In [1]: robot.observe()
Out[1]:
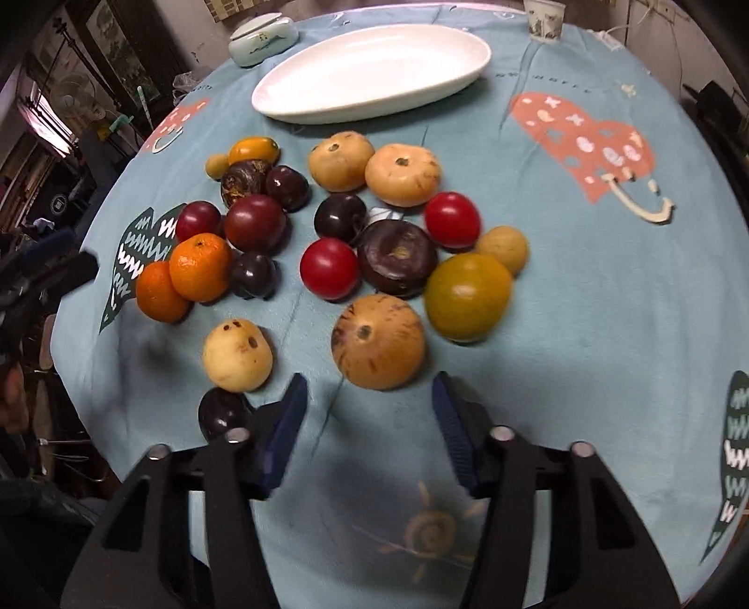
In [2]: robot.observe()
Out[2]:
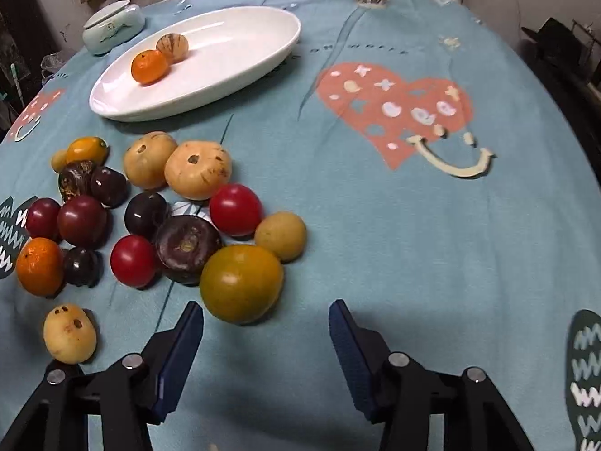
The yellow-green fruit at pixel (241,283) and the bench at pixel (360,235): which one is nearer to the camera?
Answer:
The yellow-green fruit.
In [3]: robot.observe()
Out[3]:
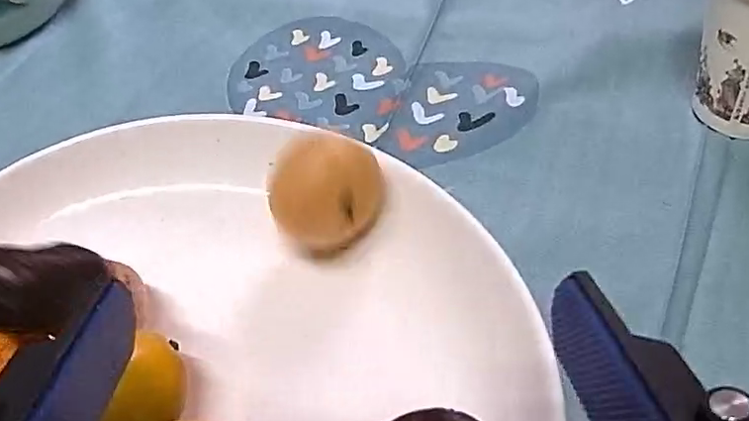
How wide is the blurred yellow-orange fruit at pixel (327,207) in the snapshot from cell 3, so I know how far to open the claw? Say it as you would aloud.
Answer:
Five centimetres.
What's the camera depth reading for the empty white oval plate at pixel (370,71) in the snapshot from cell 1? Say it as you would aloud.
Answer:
Twenty-four centimetres.
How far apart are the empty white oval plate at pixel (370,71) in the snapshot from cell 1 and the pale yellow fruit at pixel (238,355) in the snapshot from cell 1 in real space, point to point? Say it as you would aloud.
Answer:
Thirty-one centimetres.
